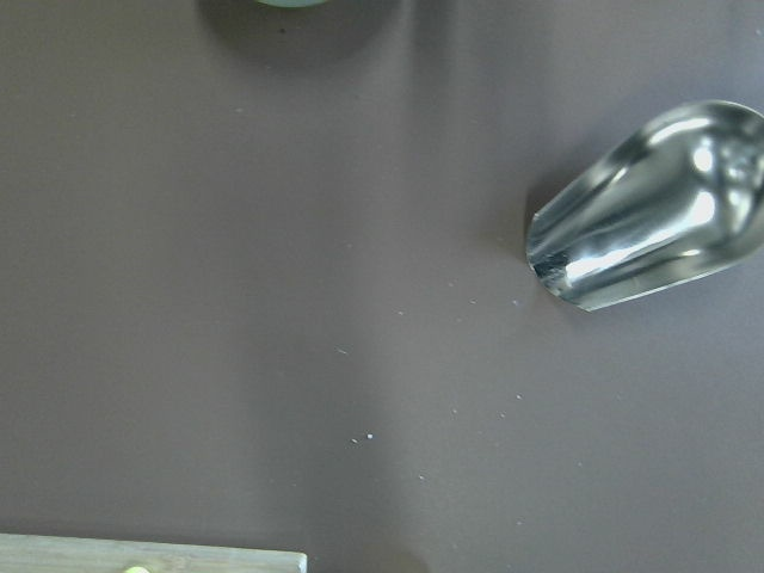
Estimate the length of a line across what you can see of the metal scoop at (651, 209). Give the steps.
True size ≈ 9.5 cm
Edge pixels: (629, 137), (675, 284)
Apparent size = √((675 - 629)² + (284 - 137)²) = 154 px
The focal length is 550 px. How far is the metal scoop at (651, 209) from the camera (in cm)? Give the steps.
Distance = focal length × true size / apparent size = 550 × 9.5 / 154 = 33.9 cm
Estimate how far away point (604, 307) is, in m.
0.363
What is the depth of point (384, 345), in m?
0.371
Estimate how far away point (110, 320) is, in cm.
37.9
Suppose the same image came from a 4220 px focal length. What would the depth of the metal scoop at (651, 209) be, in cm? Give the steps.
Distance = focal length × true size / apparent size = 4220 × 9.5 / 154 = 260.3 cm
